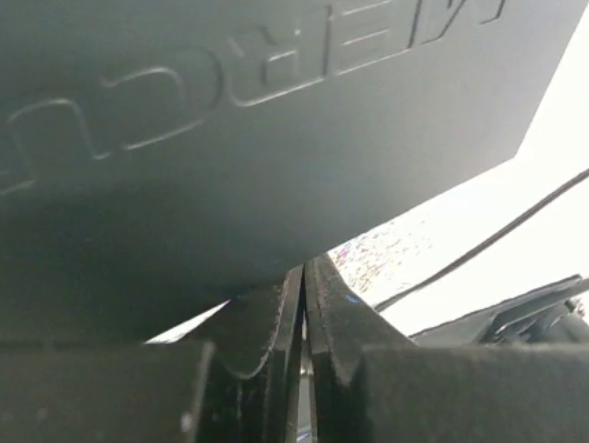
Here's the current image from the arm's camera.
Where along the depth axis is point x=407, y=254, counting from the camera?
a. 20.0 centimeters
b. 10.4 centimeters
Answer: a.
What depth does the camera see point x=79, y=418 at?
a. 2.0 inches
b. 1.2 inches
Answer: b.
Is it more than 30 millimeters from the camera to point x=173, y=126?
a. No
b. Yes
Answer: b.
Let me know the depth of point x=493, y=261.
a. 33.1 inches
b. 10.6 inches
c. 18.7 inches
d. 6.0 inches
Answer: b.
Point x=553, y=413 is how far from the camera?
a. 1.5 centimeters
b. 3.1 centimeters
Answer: b.
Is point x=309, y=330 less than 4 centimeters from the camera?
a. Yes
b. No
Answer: b.
